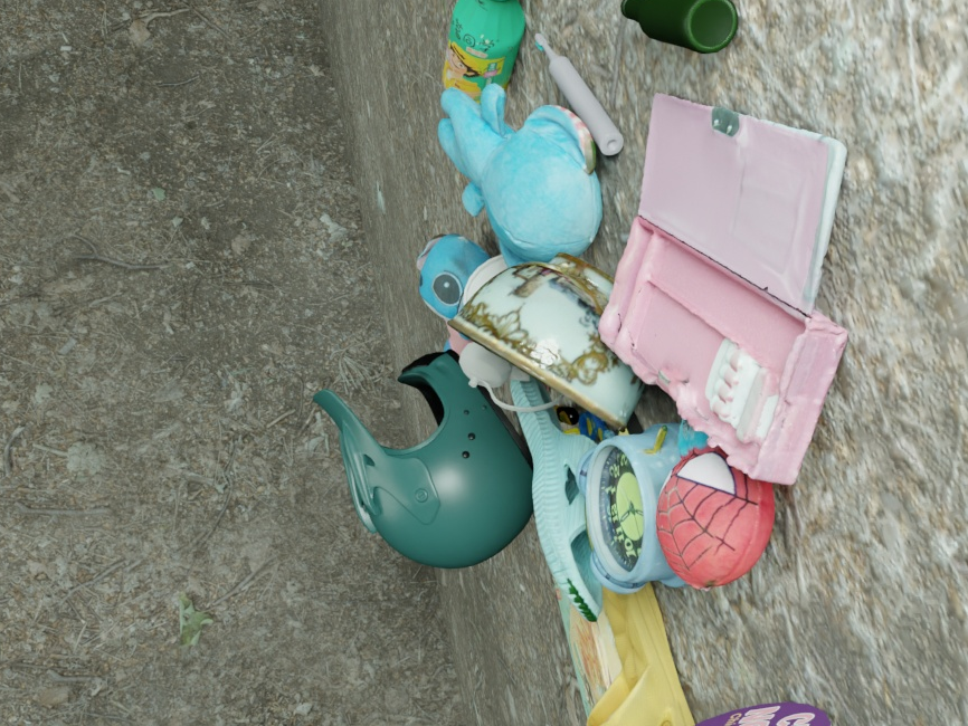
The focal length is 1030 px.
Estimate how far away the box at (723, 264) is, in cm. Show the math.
Edge pixels: (819, 133), (738, 469)
Real size across the line of sight ≈ 20.0 cm
Apparent size = √((819 - 738)² + (469 - 133)²) = 346 px
Depth = focal length × real size / apparent size = 1030 × 20.0 / 346 = 59.5 cm
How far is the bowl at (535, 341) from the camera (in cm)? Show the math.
Edge pixels: (470, 296), (639, 401)
Real size across the line of sight ≈ 15.1 cm
Apparent size = √((639 - 470)² + (401 - 296)²) = 199 px
Depth = focal length × real size / apparent size = 1030 × 15.1 / 199 = 78.2 cm
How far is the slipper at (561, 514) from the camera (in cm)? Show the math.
Edge pixels: (540, 384), (584, 618)
Real size across the line of sight ≈ 21.2 cm
Apparent size = √((584 - 540)² + (618 - 384)²) = 238 px
Depth = focal length × real size / apparent size = 1030 × 21.2 / 238 = 91.7 cm
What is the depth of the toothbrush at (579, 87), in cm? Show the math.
Edge pixels: (537, 33), (618, 154)
Real size across the line of sight ≈ 11.7 cm
Apparent size = √((618 - 537)² + (154 - 33)²) = 146 px
Depth = focal length × real size / apparent size = 1030 × 11.7 / 146 = 82.5 cm
